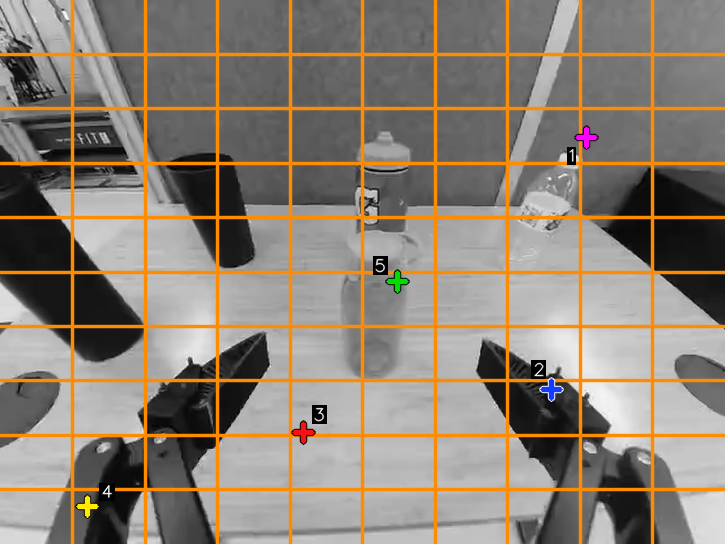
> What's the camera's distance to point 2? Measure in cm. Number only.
12.2
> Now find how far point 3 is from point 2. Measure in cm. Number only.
23.9
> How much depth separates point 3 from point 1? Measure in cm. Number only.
34.5
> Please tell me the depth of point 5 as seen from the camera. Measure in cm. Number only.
23.7
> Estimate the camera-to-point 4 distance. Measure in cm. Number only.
7.8
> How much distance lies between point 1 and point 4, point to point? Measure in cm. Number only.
89.7
